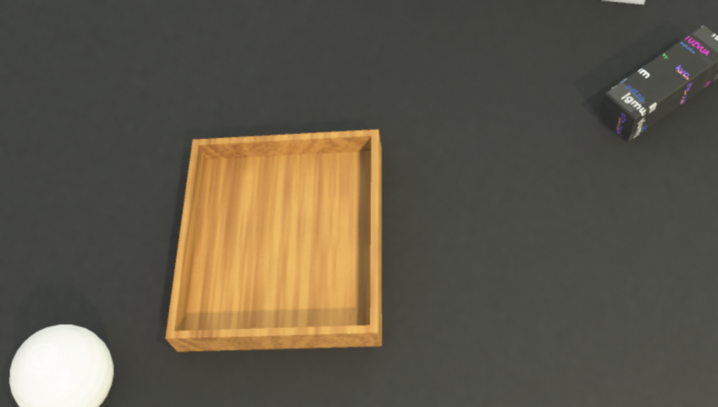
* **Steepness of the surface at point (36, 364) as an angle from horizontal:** 9°
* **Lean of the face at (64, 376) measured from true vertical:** 54°
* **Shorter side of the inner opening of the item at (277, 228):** 83 millimetres
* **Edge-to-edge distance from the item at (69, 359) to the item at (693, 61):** 246 millimetres
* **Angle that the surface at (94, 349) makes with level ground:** 63°
